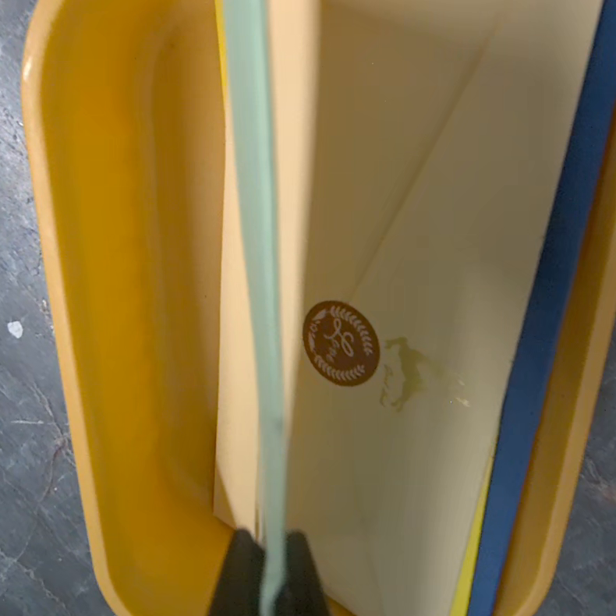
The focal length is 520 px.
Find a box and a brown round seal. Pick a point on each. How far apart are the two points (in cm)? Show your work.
Box: pixel (75, 192), depth ≈ 15.7 cm
Brown round seal: pixel (340, 345), depth ≈ 17.4 cm
Gap in the image plane ≈ 9.3 cm
Depth gap = 17.4 - 15.7 = 1.7 cm
Total distance = sqrt(gap in the image plane^2 + depth gap^2) = sqrt(9.3^2 + 1.7^2) = 9.5 cm
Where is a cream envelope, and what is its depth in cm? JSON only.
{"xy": [431, 175], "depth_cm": 14.4}
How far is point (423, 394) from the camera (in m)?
0.165
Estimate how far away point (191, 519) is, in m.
0.243
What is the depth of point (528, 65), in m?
0.126
